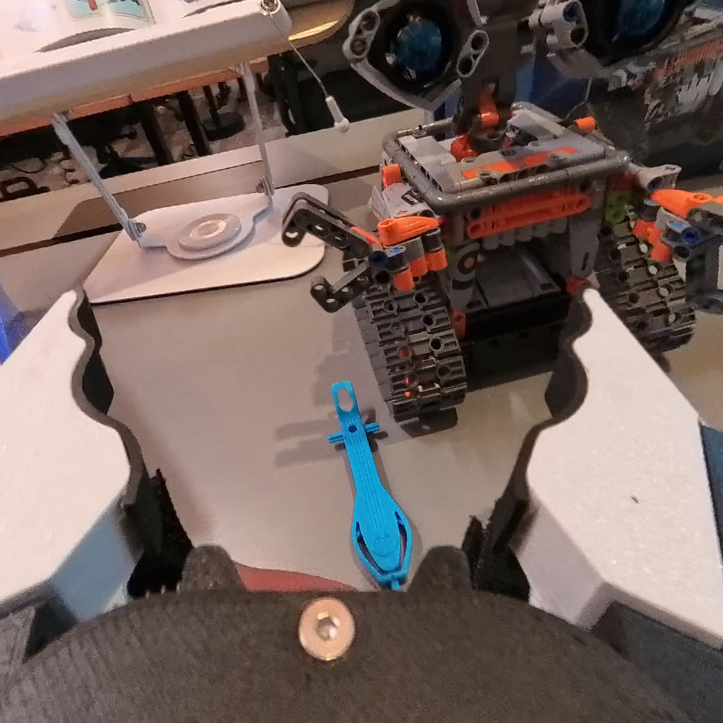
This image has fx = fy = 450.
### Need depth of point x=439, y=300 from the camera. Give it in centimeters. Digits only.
22.5

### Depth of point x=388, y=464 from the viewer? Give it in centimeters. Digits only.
23.6

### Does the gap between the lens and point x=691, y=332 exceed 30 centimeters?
no

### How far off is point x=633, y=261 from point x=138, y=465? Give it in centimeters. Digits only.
24.2

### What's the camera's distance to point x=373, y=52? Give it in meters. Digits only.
0.152

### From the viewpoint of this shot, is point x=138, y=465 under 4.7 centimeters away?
no

